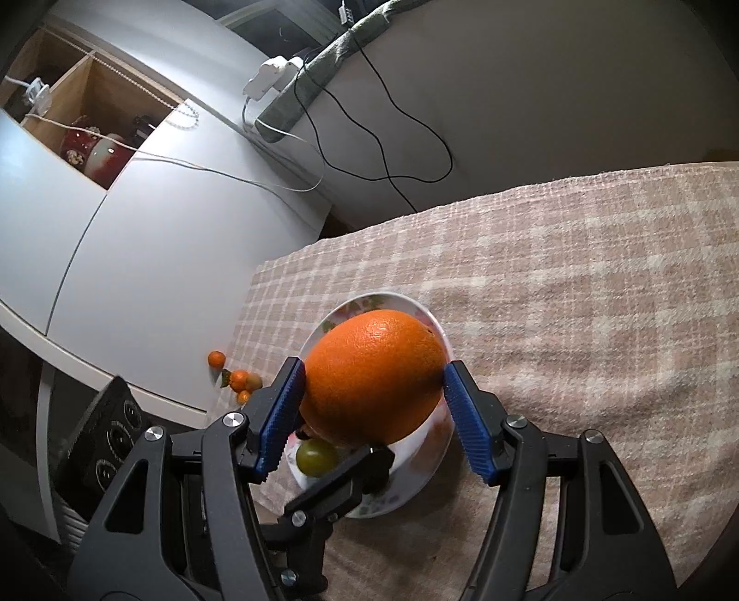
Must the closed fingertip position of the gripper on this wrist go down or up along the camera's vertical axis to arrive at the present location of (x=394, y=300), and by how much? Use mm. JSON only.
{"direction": "up", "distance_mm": 30}

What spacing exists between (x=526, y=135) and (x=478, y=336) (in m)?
0.435

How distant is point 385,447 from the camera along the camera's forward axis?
106 millimetres

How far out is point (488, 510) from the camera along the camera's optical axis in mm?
123

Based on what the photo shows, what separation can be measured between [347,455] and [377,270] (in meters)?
0.188

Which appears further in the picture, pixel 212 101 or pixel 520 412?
pixel 212 101

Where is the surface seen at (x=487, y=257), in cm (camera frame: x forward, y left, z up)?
(21.6, -9.3, 2.7)

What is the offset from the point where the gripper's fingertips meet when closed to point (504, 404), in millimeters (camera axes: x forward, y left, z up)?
(25, -82, -34)

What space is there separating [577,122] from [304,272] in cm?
53.8

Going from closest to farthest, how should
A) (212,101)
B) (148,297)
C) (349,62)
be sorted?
1. (349,62)
2. (148,297)
3. (212,101)

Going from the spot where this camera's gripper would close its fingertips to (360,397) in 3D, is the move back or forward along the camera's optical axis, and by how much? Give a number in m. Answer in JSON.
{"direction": "back", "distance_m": 0.022}

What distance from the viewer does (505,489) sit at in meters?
0.052

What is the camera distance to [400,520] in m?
0.154

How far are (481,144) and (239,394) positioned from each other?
60.6 centimetres

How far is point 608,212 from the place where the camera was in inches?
5.89

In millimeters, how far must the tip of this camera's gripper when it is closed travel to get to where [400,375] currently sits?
21

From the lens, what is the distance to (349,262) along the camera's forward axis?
1.140ft

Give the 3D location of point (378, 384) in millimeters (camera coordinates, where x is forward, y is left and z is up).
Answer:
(109, -3, -37)

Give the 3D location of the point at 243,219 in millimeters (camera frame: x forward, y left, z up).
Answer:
(599, 298, 167)

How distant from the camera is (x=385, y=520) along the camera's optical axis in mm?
160

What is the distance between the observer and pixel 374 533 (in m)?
0.158

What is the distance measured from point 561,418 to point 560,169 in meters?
0.515

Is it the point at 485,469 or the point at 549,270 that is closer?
the point at 485,469

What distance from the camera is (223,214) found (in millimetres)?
562

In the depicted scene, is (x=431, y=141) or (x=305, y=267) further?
(x=431, y=141)

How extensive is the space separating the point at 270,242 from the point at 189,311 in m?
0.256

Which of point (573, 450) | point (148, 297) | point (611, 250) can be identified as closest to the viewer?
point (573, 450)
